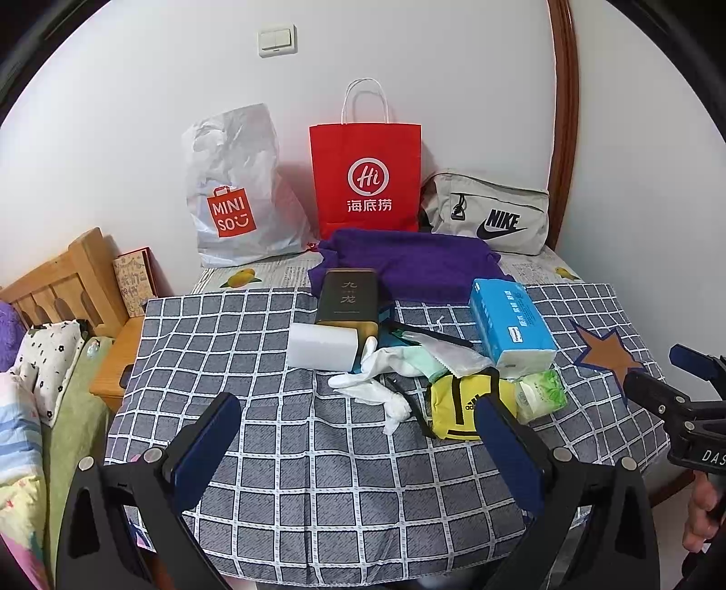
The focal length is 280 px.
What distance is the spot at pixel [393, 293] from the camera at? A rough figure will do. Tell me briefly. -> I'd say 0.45 metres.
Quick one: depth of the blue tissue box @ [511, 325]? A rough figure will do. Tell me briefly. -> Approximately 0.32 metres.
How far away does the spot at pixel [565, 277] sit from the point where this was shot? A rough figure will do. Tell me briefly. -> Around 0.52 metres.
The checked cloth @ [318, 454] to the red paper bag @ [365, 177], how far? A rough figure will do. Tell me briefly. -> It's about 0.51 metres.
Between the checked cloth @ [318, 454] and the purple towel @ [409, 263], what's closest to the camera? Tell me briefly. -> It looks like the checked cloth is nearer.
